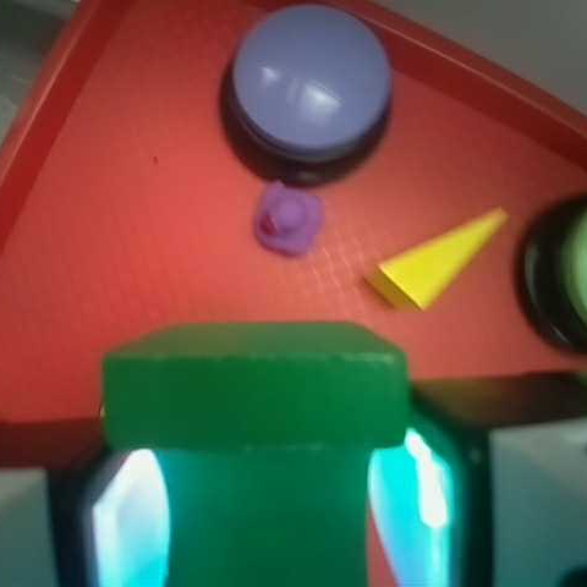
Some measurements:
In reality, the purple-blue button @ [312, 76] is 7 cm wide.
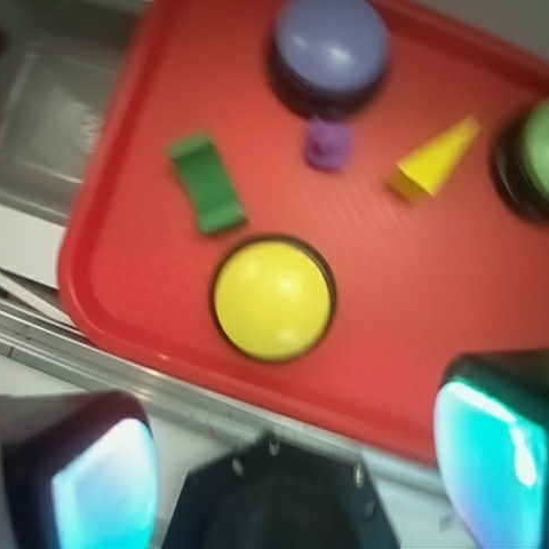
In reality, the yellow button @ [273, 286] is 7 cm wide.
